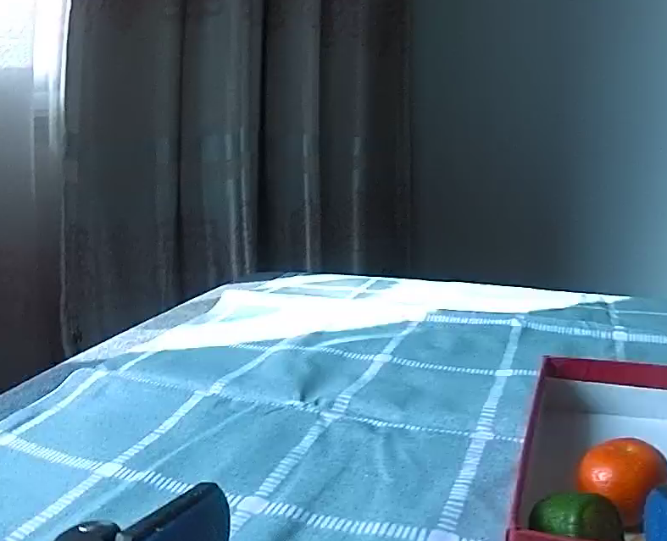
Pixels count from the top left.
Q: Is the point at (463, 28) at less than 50 centimetres from the camera? Write 1 for yes and 0 for no.
A: 0
Q: Depth estimate for the point at (559, 251), please. [centimetres] Round it. Write numbers in words.
A: One hundred twenty-three centimetres
Q: Which object lies further away from the lens, the point at (654, 128) or the point at (644, 394)?
A: The point at (654, 128)
Q: Which is the more distant of the point at (279, 105) and the point at (220, 381)?
A: The point at (279, 105)
Q: Distance of the point at (640, 58) from camera < 70 centimetres? Write 1 for yes and 0 for no.
A: 0
